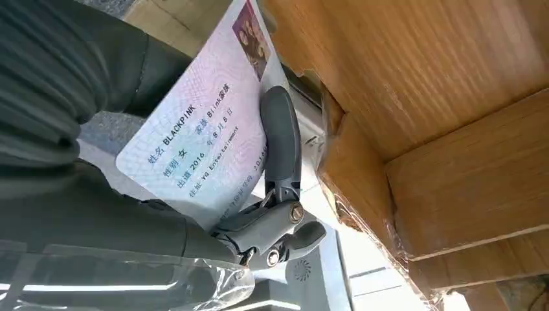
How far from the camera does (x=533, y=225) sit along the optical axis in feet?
0.321

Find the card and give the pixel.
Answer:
[208, 138]

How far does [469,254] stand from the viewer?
0.413ft

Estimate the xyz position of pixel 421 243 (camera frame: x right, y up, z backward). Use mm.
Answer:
(63, -37, -119)

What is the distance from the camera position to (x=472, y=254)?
125mm

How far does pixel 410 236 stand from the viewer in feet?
0.404

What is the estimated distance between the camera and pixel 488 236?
10.5 centimetres

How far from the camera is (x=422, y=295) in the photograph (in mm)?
124

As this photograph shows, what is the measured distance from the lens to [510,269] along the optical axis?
0.117m

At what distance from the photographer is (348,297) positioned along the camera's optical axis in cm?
139.2
